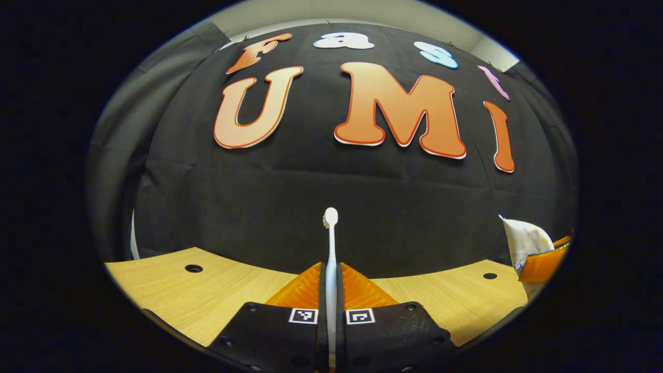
[request] Check whether the distance from the camera to point (205,128) exceeds 100cm. True or false?
[reply] false
[request] What's the camera's distance to point (387,196) in centimeters? Reply in plain English.
[reply] Looking through the camera, point (387,196) is about 38.2cm away.
[request] What's the range from the camera to point (217,104) in centimeters? Reply in plain English.
[reply] Point (217,104) lies at roughly 43.4cm from the camera.
[request] how far away is point (390,114) from the camera in this shot
Answer in centimeters. Reply in plain English.
[reply] Point (390,114) appears at a camera distance of 36.4cm.
[request] is the camera less than 90cm away from point (414,160)
True or false?
[reply] true
[request] Camera distance of point (389,225) in centimeters? Reply in plain English.
[reply] Point (389,225) sits 38.6cm from the camera.
[request] Determine whether point (259,112) is positioned at a distance of less than 30cm from the camera. True or false?
[reply] false
